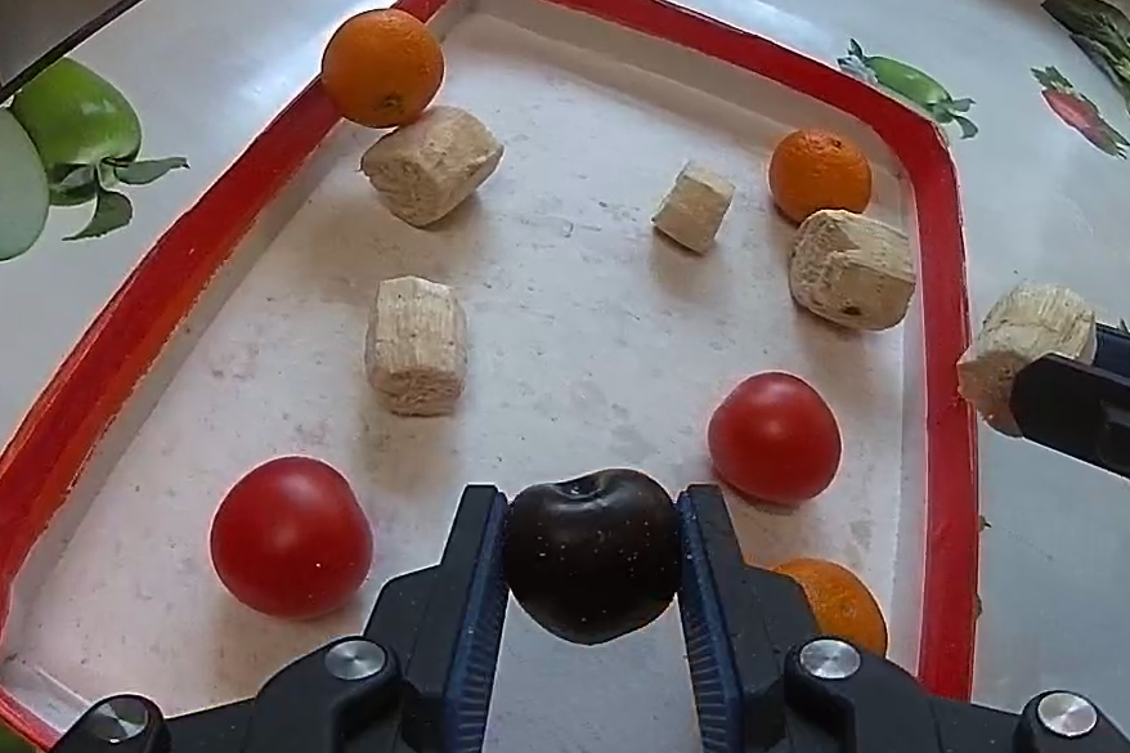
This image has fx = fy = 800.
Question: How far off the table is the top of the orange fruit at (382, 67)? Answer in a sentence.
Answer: Its top is 0.052 meters up.

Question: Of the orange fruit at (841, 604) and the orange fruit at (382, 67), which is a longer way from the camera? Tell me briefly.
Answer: Looks like the orange fruit at (382, 67).

